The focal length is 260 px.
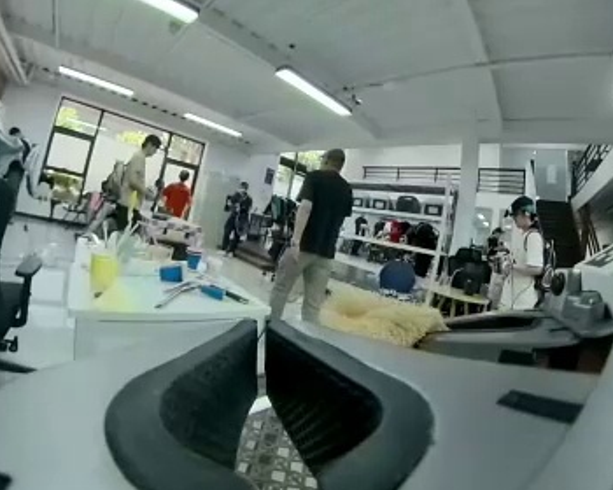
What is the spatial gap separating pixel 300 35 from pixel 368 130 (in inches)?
84.42

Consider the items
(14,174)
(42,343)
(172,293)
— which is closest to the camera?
(172,293)

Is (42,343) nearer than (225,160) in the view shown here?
Yes

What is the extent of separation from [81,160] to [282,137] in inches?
157.48

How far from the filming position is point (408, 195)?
3.73m

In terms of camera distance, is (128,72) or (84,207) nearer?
(128,72)

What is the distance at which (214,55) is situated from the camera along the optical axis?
2.54 meters

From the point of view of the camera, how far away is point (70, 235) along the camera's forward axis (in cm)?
337.8

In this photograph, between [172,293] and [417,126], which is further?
[417,126]

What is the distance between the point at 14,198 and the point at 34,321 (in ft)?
9.92

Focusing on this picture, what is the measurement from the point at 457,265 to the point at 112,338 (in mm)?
3637

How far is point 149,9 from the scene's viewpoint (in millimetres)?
1679

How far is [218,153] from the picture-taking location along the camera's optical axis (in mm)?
4824

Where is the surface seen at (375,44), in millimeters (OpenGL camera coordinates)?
(759, 1904, -2127)

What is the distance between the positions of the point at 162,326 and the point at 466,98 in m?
3.71

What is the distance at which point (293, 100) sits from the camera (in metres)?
3.58

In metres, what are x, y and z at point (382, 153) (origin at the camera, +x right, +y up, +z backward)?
(1.686, 1.919, -5.454)

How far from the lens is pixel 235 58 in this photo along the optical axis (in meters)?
2.59

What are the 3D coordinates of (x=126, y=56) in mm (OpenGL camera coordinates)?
(-2471, 2590, -2543)

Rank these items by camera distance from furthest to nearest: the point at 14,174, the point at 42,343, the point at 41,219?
the point at 41,219, the point at 14,174, the point at 42,343

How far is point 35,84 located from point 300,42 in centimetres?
468.7

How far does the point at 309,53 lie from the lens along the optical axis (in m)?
2.41

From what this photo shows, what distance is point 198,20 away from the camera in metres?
1.69
